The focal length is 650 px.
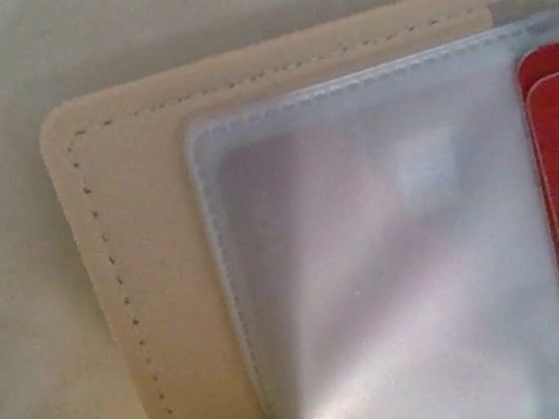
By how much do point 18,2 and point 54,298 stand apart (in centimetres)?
3.5

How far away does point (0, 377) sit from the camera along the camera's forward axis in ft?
0.26

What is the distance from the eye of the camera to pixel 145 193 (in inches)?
3.08

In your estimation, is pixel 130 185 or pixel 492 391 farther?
pixel 492 391

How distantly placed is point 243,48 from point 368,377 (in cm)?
4.9

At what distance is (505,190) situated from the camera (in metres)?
0.09

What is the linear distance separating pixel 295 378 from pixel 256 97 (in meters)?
0.04

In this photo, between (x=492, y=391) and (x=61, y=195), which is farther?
(x=492, y=391)

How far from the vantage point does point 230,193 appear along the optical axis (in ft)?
0.27

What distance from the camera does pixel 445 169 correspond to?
0.291 feet

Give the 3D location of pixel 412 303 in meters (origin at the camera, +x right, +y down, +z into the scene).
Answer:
(0.019, 0.013, 0.092)

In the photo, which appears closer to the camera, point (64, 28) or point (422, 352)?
point (64, 28)

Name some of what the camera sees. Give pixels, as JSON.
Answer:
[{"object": "clear pocket", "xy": [392, 329]}]

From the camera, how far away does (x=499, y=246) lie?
0.09 meters

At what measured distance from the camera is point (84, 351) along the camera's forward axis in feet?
0.27

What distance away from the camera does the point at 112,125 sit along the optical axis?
0.249 feet

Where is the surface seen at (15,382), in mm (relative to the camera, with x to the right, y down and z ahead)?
(-34, 22, 81)
